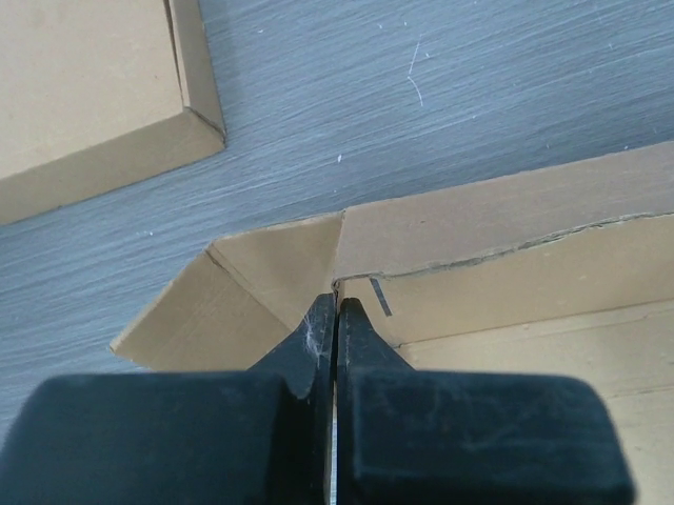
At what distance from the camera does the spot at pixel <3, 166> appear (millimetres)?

342

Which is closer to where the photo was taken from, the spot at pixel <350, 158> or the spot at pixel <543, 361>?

spot at pixel <543, 361>

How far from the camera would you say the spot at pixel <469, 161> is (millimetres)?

323

